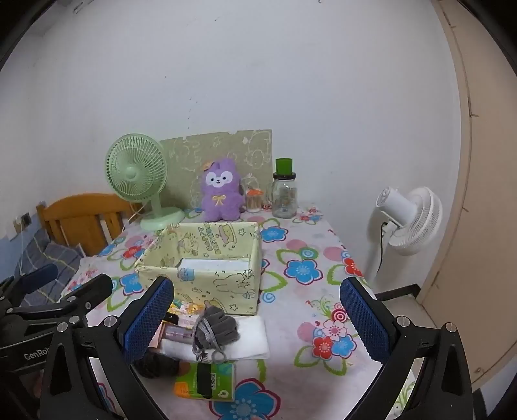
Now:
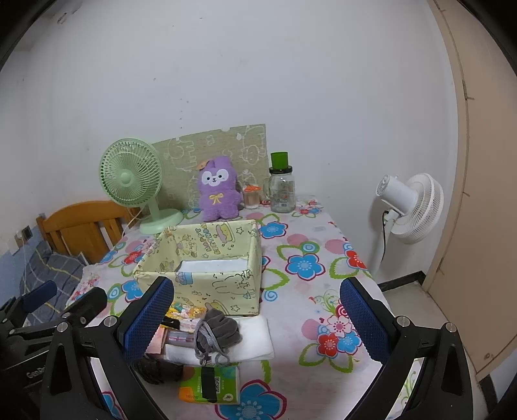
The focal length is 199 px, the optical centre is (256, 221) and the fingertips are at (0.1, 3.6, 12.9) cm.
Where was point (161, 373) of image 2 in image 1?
[157, 368]
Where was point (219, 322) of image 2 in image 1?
[218, 319]
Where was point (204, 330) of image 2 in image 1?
[203, 326]
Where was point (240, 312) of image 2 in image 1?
[238, 311]
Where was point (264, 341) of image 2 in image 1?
[261, 340]
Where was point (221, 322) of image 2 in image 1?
[220, 320]
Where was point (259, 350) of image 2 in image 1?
[255, 349]
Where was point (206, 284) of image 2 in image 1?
[208, 281]
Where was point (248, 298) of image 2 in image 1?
[247, 298]
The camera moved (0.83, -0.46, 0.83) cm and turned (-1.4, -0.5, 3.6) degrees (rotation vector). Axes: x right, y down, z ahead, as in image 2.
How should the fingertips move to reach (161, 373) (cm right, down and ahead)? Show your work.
Match in image 1: (157, 368)
Lens distortion: too large to triangulate
Estimated depth ≈ 16.8 cm
Right of the camera ≈ -11.7 cm
Down from the camera ≈ 18.6 cm
From the fingertips = (right, down, depth) − fingertips = (-11.7, 18.6, 16.8) − (0.1, 3.6, 12.9) = (-11.8, 15.0, 3.9) cm
Would closing now pinch that exact spot? no
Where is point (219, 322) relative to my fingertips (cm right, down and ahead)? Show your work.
Match in image 1: (218, 319)
Lens distortion: too large to triangulate
Estimated depth ≈ 22.7 cm
Right of the camera ≈ -4.8 cm
Down from the camera ≈ 12.9 cm
From the fingertips = (right, down, depth) − fingertips = (-4.8, 12.9, 22.7) − (0.1, 3.6, 12.9) = (-4.9, 9.3, 9.8) cm
Would closing now pinch that exact spot? no
